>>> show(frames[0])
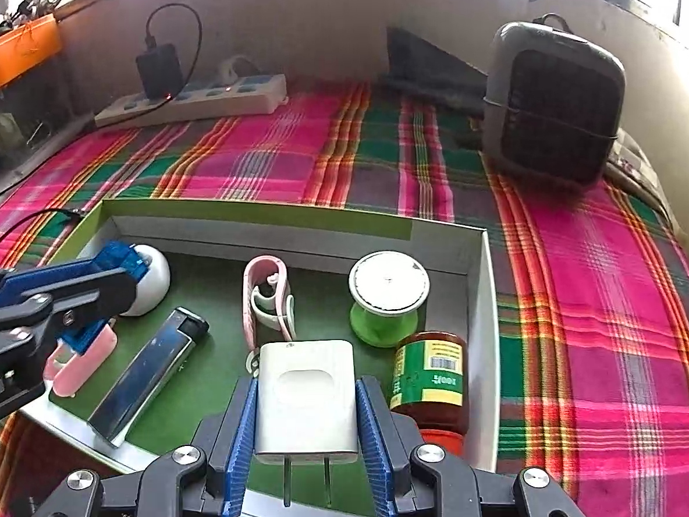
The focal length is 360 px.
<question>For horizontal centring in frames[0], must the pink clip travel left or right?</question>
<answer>right</answer>
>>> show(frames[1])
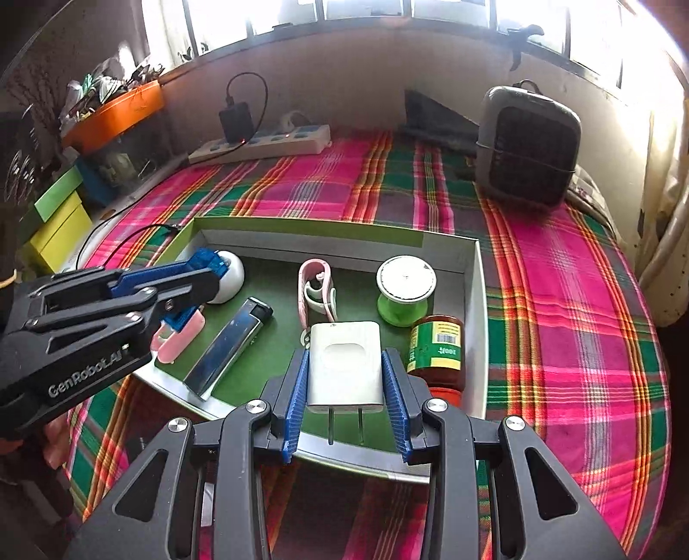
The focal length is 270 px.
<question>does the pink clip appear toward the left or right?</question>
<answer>left</answer>
